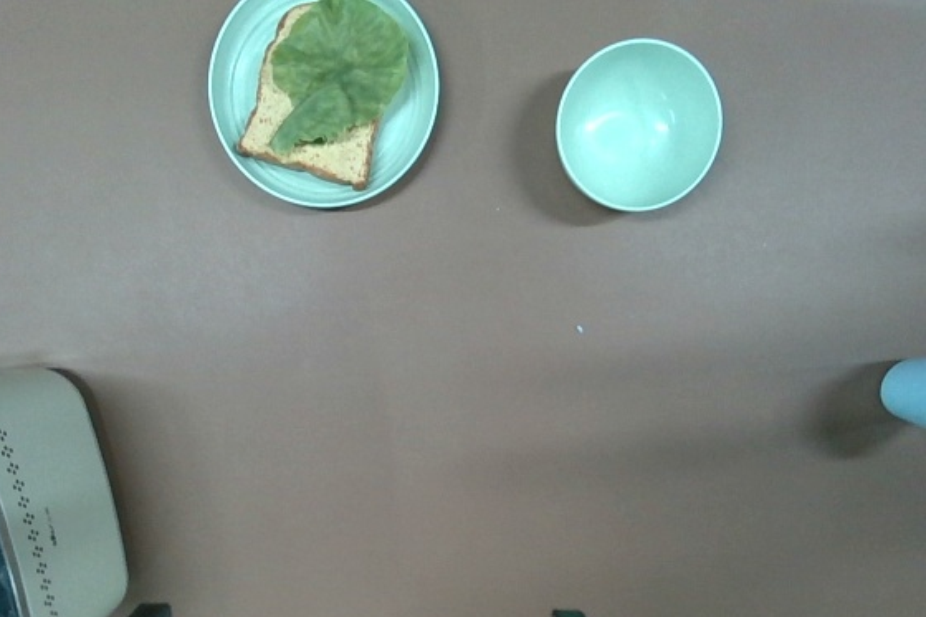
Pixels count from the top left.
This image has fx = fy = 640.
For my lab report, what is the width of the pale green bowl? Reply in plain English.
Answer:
Just about 13.3 cm.
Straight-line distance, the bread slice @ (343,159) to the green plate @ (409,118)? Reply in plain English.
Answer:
It comes to 7.0 cm.
